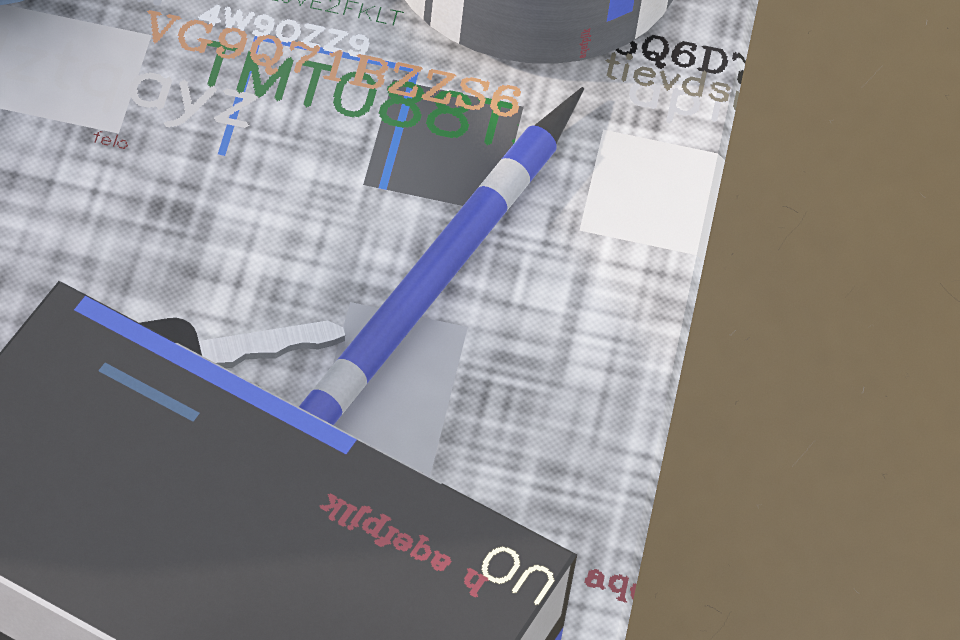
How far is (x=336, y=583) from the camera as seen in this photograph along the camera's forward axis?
2.262ft

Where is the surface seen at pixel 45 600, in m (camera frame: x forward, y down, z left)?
(0.682, 0.053, 0.082)

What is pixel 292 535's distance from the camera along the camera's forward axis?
2.280ft

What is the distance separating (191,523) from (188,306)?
0.444 feet

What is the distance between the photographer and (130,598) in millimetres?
684

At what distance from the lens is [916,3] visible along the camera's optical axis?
170.4 centimetres

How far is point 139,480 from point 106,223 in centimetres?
14.7

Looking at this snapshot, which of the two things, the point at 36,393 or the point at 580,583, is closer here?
the point at 36,393

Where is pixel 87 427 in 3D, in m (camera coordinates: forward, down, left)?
(0.705, 0.021, 0.076)

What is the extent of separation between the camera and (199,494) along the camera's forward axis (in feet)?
2.292

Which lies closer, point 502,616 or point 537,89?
point 502,616

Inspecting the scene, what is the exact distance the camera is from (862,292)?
1.604 meters

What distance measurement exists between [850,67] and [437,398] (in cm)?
89.3

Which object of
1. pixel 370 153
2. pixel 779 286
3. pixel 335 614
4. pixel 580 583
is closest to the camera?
pixel 335 614

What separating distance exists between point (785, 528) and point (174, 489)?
0.854 m

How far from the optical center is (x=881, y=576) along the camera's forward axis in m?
1.520

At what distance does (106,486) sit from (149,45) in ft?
0.637

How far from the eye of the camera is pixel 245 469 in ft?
2.305

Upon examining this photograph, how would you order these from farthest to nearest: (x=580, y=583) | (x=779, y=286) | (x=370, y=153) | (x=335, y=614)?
1. (x=779, y=286)
2. (x=370, y=153)
3. (x=580, y=583)
4. (x=335, y=614)

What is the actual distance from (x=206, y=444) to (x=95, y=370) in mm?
28

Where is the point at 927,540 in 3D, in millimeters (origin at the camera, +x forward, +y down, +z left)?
(1532, 93, -189)

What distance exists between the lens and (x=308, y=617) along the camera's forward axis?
2.246ft
